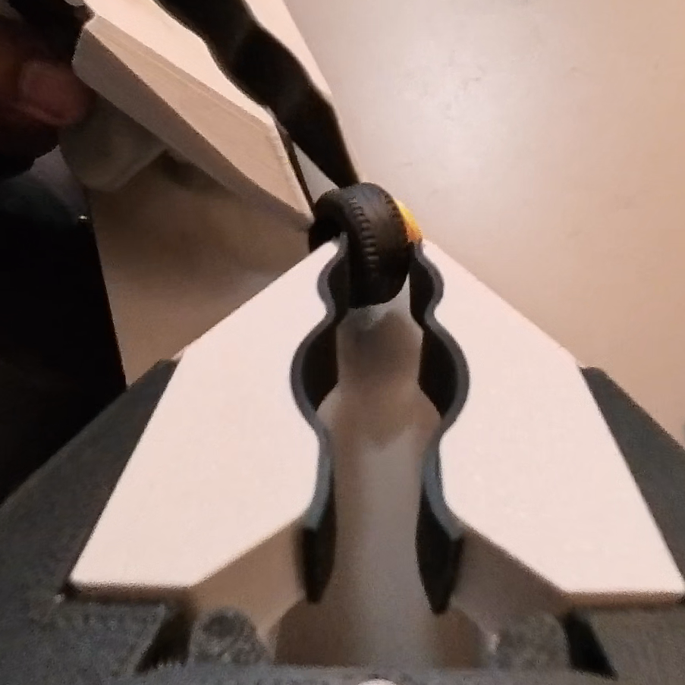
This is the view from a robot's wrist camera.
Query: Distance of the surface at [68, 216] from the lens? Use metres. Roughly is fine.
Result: The camera is 0.22 metres from the surface at [68, 216].
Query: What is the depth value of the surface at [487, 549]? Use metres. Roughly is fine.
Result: Around 0.07 metres.
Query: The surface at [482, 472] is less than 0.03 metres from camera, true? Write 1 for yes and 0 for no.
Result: 0
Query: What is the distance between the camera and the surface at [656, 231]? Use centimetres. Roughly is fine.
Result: Around 17 centimetres.
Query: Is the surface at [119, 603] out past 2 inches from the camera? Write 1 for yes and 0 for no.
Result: 1
